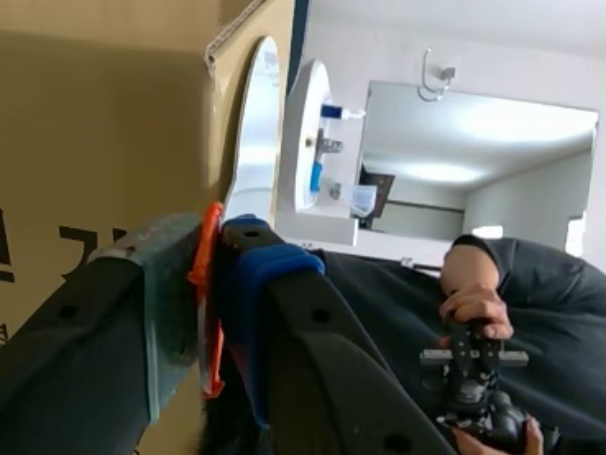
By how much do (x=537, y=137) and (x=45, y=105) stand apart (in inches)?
116.56

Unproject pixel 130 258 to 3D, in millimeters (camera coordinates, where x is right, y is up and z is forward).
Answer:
(-27, -5, 100)

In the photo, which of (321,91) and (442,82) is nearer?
(321,91)

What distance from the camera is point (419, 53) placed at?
2768 mm

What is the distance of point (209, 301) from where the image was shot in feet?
0.38

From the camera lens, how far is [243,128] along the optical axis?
0.448 feet

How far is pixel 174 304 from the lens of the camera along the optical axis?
0.360 ft

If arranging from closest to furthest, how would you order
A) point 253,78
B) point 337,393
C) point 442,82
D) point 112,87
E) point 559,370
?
point 337,393, point 112,87, point 253,78, point 559,370, point 442,82

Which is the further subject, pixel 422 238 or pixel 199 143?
pixel 422 238

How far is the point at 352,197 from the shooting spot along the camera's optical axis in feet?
8.88

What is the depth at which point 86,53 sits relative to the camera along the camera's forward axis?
11.4 centimetres

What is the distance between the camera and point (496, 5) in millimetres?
2411

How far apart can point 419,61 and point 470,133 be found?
41.1 centimetres

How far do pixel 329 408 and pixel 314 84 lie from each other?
2.38 m

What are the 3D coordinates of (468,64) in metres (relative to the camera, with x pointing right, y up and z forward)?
(0.701, 0.690, 2.748)

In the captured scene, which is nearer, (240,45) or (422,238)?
(240,45)

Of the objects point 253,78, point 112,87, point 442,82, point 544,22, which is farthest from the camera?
point 442,82

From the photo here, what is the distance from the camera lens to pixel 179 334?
4.50 inches

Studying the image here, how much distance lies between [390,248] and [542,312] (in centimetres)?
176.7

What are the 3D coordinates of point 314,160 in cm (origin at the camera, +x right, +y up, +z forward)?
(4.5, 27.9, 267.0)

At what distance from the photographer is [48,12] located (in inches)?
4.96

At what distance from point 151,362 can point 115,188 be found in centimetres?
4.0

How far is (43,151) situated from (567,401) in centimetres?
105.4
